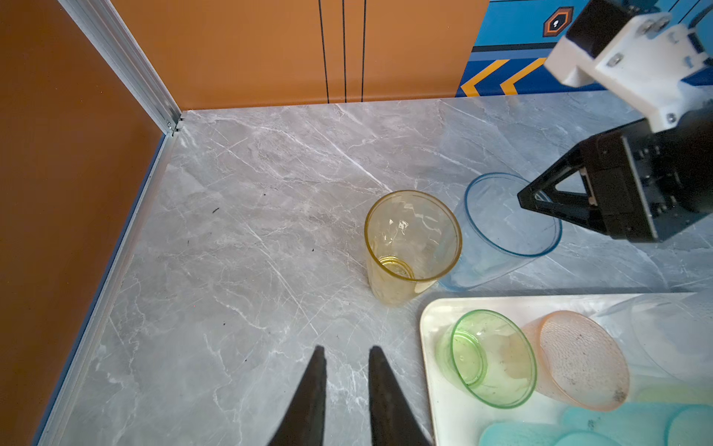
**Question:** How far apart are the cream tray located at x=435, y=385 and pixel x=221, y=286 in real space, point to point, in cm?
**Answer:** 29.0 cm

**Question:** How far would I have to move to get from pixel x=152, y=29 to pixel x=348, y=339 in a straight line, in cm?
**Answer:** 55.6 cm

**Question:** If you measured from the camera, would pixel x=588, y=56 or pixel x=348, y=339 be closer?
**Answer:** pixel x=588, y=56

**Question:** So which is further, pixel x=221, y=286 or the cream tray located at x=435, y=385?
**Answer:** pixel x=221, y=286

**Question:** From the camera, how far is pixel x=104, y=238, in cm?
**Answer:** 39.4 cm

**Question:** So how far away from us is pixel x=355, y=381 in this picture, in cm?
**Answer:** 28.5 cm

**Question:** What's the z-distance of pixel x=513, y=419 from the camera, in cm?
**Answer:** 26.5 cm

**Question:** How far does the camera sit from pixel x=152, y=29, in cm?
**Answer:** 42.0 cm

